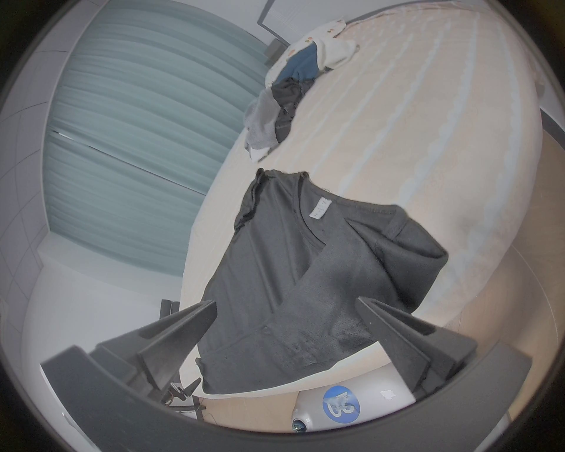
the point at x=251, y=91 depth ... 110.1 cm
the point at x=289, y=295 depth ... 18.8 cm
the point at x=339, y=315 depth ... 13.0 cm
the point at x=405, y=201 depth ... 12.4 cm
the point at x=398, y=292 depth ... 10.3 cm
the point at x=258, y=174 depth ... 36.4 cm
range the point at x=289, y=295 to the point at x=251, y=91 ... 163.5 cm
